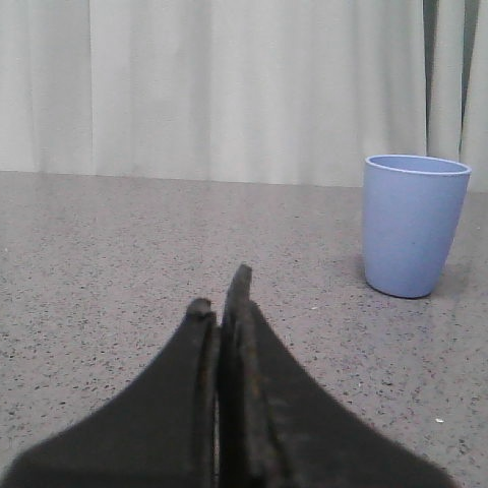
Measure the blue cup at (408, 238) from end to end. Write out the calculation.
Physical size ≈ 12.1 cm
Edges: (401, 296), (419, 156)
Apparent size = √((419 - 401)² + (296 - 156)²) = 141 px
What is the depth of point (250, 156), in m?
0.782
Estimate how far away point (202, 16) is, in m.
0.717
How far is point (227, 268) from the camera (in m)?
0.449
